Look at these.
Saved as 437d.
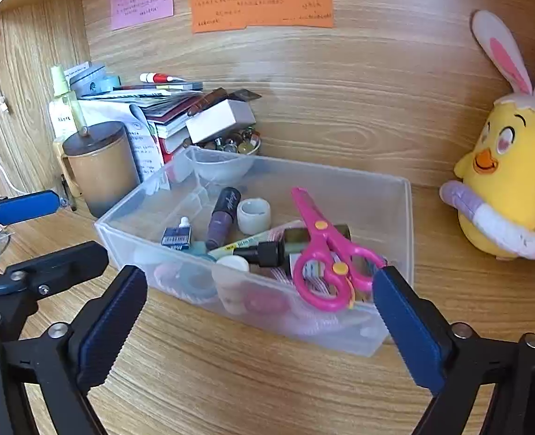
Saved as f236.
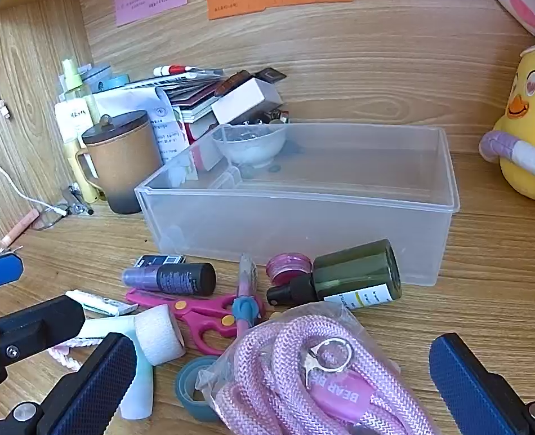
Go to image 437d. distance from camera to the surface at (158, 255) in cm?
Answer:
It's about 21.3 centimetres away.
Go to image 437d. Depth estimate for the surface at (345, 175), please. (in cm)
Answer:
Approximately 28.3 centimetres.
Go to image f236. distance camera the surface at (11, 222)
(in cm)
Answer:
Depth: 43.3 centimetres.
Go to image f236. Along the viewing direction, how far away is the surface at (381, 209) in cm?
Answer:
Roughly 21.8 centimetres.
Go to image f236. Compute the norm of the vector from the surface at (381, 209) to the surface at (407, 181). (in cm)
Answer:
approx 16.4 centimetres
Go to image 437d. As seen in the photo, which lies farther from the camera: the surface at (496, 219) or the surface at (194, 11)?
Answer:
The surface at (194, 11) is farther.
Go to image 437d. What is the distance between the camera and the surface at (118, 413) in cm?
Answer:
The depth is 16.4 centimetres.
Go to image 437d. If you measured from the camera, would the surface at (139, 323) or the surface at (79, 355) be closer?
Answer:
It's the surface at (79, 355).
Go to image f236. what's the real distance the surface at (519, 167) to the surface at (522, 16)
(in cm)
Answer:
Roughly 19.5 centimetres in a straight line.
